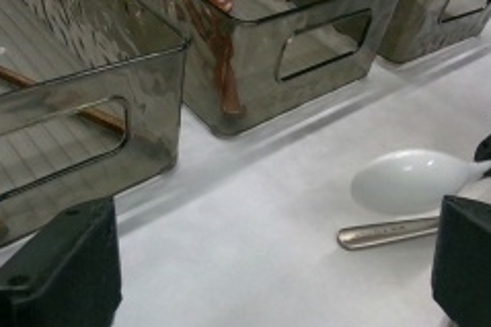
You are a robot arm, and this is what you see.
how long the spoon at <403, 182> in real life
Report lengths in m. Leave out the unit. 0.071
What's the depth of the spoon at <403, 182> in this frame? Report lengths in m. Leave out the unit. 0.218
